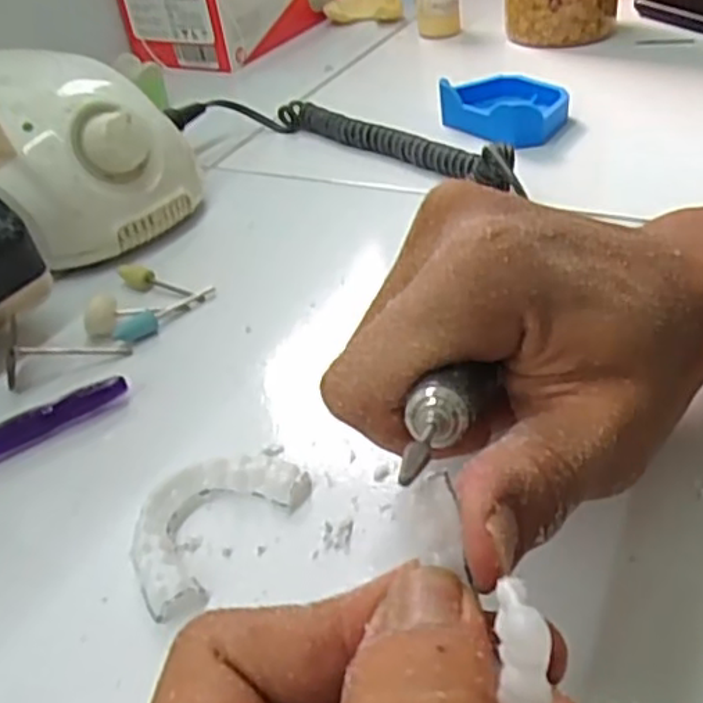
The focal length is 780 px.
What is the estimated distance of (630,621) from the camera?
210 mm

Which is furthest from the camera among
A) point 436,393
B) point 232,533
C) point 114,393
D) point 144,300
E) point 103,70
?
point 103,70

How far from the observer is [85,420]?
11.97 inches

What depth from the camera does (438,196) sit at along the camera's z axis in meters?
0.210

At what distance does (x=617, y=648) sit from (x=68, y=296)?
11.46 inches

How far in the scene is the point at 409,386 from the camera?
189mm

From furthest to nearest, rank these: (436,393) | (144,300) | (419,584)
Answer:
1. (144,300)
2. (436,393)
3. (419,584)

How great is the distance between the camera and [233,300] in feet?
1.184

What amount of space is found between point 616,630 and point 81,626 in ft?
0.499

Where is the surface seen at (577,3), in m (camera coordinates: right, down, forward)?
(0.170, -0.262, 0.563)

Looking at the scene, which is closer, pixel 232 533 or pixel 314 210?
pixel 232 533

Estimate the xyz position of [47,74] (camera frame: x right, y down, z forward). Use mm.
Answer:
(-154, -142, 404)

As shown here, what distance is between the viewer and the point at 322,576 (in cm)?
23.7

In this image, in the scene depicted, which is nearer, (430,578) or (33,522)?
(430,578)

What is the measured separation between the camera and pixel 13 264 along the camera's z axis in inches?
13.13

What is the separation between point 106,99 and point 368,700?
13.69 inches

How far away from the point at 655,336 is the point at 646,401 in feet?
0.057

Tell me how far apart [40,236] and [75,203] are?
2.3 centimetres

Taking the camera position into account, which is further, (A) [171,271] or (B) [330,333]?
(A) [171,271]

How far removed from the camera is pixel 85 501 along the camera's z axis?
0.914 feet

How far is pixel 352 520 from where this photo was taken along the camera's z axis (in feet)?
0.822

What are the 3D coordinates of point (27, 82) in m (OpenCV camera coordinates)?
(-0.160, -0.133, 0.393)

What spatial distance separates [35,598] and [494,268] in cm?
17.1
